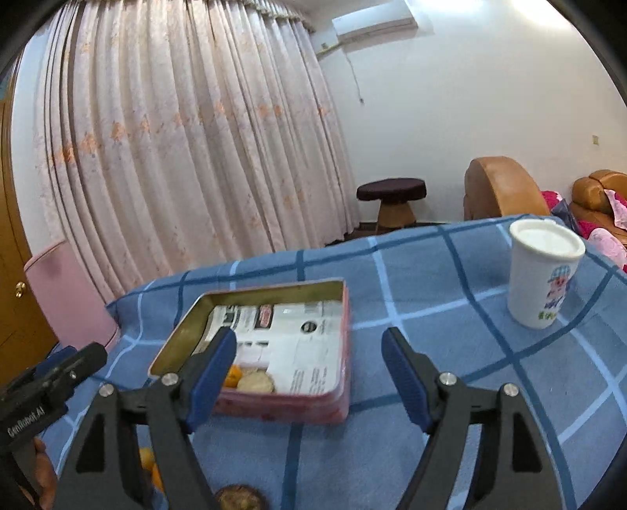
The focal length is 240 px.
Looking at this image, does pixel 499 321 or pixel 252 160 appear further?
pixel 252 160

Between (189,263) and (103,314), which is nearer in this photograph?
(103,314)

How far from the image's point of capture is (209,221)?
1198 millimetres

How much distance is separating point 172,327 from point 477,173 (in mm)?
1556

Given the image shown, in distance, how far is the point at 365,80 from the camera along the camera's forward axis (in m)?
1.809

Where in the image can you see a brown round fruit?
(240, 497)

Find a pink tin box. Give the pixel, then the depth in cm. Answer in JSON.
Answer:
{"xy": [298, 408], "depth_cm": 15.8}

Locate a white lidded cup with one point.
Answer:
[543, 271]

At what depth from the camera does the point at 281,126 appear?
1.588 m

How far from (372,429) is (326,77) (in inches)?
110.69

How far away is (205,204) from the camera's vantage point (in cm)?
116.2

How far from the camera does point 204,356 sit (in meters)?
0.085

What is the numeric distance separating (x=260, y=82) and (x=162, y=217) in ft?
3.913

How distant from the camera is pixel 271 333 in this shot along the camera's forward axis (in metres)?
0.285

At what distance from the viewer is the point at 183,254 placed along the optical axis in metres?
1.108

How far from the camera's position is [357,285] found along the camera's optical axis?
0.991ft

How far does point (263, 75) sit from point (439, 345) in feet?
6.283

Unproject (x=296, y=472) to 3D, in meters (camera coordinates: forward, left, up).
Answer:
(0.132, 0.008, -0.153)

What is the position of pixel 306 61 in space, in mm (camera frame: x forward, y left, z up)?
(1682, -4, 2004)
